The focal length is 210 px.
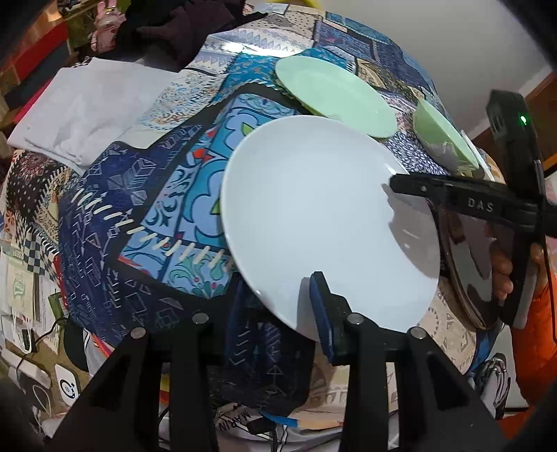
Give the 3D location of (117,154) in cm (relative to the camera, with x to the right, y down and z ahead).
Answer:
(-13.7, -5.9, 13.6)

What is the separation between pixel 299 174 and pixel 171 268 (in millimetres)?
110

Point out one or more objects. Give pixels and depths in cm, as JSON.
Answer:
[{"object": "white plate", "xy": [320, 216], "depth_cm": 15.0}]

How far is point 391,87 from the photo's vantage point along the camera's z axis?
0.332m

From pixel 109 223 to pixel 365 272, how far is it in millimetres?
178

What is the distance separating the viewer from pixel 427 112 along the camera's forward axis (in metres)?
0.208

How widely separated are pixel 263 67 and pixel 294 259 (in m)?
0.250

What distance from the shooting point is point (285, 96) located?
0.684 feet

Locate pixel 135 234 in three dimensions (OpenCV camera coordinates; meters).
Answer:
(-0.092, 0.006, 0.116)

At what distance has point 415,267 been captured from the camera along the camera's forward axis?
0.493ft

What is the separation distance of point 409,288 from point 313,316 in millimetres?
87

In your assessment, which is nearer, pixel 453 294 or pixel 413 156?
pixel 453 294

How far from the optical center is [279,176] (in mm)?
148

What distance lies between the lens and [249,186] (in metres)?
0.132

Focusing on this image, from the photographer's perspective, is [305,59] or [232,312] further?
[305,59]

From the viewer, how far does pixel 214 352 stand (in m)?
0.061

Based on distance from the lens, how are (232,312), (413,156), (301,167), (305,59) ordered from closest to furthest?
1. (232,312)
2. (301,167)
3. (413,156)
4. (305,59)

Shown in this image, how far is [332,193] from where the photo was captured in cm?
16.2
